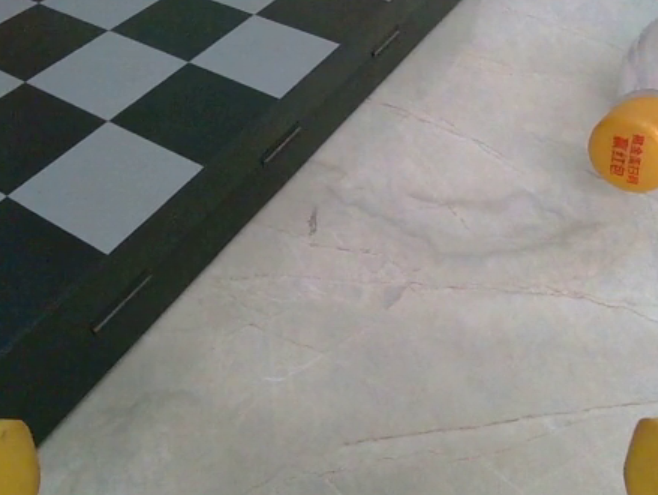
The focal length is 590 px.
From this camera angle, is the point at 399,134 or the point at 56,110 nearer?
the point at 56,110

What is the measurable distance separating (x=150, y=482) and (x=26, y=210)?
0.266ft

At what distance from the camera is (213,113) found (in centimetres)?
19.0

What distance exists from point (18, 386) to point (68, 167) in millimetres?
65

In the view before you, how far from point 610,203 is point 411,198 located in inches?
3.01

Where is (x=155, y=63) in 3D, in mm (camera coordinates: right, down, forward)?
(-62, -66, 208)

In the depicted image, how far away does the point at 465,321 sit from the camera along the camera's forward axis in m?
0.189

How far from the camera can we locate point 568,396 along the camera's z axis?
0.173m

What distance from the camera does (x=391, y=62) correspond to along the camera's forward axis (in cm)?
26.4

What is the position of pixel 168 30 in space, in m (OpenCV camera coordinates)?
(-0.061, -0.083, 0.222)

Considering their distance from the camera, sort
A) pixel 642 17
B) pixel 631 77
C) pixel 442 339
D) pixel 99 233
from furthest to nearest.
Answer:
1. pixel 642 17
2. pixel 631 77
3. pixel 442 339
4. pixel 99 233

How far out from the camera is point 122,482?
0.155 metres

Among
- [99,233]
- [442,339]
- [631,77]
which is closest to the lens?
[99,233]

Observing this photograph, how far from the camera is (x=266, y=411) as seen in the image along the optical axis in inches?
6.64

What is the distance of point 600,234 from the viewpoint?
214 mm

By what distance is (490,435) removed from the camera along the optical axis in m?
0.165

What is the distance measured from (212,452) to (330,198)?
102 mm

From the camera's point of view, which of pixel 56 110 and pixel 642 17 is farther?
pixel 642 17

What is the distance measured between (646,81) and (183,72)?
16.7 cm

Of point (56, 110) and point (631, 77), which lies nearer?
point (56, 110)

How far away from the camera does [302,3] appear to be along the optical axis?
0.237 m

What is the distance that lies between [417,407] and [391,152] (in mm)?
110

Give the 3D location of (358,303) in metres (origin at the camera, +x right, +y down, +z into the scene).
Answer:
(0.010, 0.018, 0.193)
